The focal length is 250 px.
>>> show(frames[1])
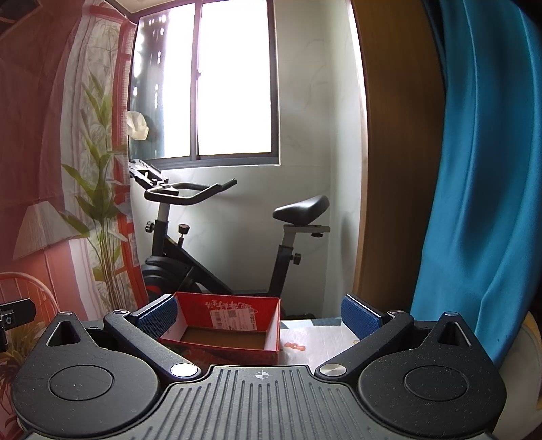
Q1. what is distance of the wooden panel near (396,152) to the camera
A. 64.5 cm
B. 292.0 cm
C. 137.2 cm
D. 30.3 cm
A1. A

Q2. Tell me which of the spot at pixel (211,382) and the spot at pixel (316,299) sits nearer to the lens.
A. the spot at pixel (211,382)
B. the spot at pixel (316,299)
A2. A

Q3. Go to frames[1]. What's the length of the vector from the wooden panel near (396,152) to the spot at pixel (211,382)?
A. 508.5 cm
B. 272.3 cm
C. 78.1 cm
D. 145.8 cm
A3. C

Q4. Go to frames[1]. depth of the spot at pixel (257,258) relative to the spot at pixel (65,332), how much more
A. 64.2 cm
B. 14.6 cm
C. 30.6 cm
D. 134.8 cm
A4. D

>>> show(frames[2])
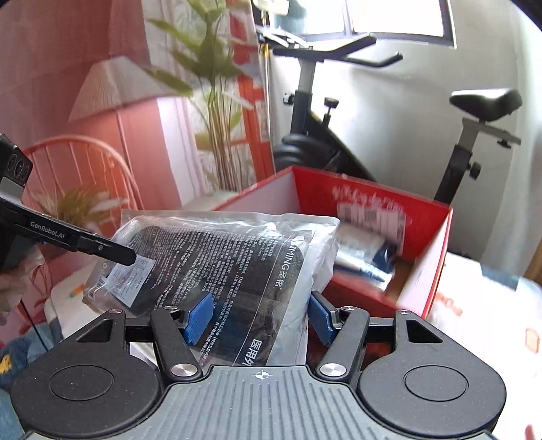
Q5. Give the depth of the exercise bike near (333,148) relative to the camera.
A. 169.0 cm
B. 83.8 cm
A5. B

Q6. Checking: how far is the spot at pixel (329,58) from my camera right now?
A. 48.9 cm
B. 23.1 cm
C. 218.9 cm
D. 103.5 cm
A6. A

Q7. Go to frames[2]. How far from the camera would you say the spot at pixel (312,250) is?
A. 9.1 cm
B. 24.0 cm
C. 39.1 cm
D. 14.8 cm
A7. D

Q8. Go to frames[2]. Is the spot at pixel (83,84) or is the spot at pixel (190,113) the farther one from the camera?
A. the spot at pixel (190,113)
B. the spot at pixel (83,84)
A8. A

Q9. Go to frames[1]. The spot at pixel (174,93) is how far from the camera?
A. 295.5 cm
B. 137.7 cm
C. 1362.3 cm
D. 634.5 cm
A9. B

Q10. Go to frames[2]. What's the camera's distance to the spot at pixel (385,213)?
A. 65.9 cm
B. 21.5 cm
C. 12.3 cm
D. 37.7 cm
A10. D

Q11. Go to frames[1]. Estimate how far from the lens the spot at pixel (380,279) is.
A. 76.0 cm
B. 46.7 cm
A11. A

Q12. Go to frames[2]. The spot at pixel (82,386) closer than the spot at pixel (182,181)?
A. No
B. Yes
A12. B

